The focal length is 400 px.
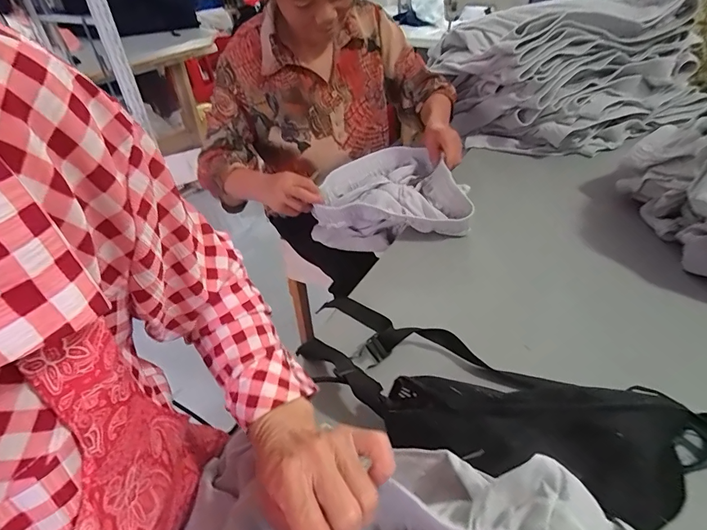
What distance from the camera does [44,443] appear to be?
0.182 m

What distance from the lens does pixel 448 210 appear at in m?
0.679

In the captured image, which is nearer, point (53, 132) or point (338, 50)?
point (53, 132)

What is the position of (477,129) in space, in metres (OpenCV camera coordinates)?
(0.305, -0.332, 0.982)

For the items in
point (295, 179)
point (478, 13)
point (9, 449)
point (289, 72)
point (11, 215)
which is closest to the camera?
point (11, 215)

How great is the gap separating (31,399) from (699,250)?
746 mm

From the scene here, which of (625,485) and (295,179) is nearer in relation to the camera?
(625,485)

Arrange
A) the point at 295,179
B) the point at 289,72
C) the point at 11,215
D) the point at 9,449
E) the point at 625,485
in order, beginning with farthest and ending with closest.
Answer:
1. the point at 289,72
2. the point at 295,179
3. the point at 625,485
4. the point at 9,449
5. the point at 11,215

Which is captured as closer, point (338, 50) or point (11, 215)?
point (11, 215)

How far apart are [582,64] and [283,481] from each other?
96.0 cm

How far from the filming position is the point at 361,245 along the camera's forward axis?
0.737m

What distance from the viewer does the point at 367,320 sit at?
0.543 meters

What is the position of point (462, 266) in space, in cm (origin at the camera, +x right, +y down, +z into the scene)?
(18.3, 0.3, 66.8)

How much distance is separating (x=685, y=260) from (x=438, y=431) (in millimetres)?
500

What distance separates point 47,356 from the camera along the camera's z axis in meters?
0.176

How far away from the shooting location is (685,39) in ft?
2.714

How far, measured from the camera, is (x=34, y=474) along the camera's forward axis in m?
0.179

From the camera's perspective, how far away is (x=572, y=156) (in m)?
0.869

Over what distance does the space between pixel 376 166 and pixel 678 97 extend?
0.734 meters

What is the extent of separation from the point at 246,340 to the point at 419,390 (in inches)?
6.53

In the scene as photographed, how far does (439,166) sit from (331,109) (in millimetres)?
289

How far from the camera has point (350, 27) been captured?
805mm

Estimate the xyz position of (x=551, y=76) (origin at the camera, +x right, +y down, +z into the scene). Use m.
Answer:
(0.404, -0.383, 0.814)
